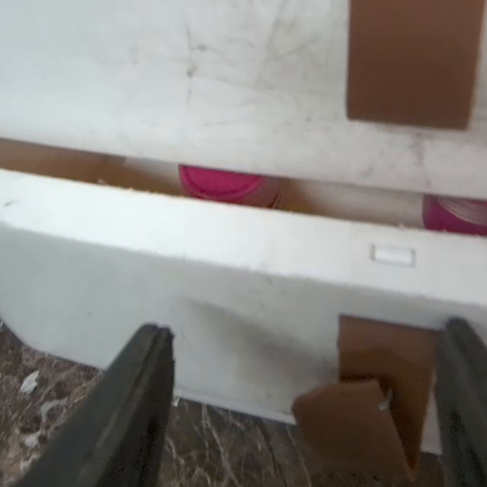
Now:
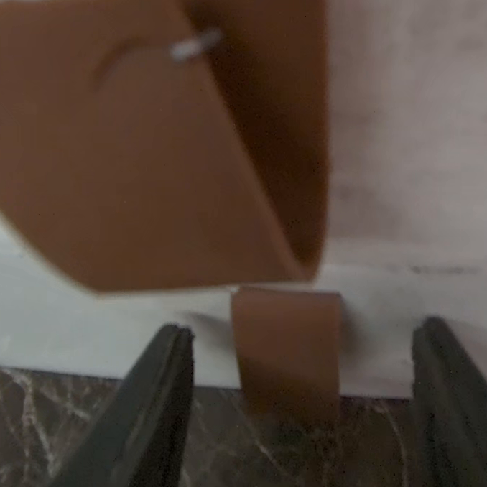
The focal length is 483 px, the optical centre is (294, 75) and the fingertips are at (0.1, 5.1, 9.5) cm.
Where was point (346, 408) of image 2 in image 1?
[416, 453]
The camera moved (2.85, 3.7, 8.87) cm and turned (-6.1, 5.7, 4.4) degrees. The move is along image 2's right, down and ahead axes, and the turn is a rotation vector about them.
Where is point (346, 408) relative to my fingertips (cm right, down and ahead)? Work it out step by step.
Match in image 1: (416, 453)
Lens distortion: small, but non-square pixels can throw off triangulation
Estimated depth ~ 12.7 cm
Right of the camera ~ 1.4 cm
Down from the camera ~ 8.2 cm
From the fingertips = (right, down, depth) - fingertips = (1.4, 8.2, 12.7) - (0.1, 5.1, 9.5) = (1.3, 3.1, 3.2) cm
Would the fingertips close on that exact spot? no
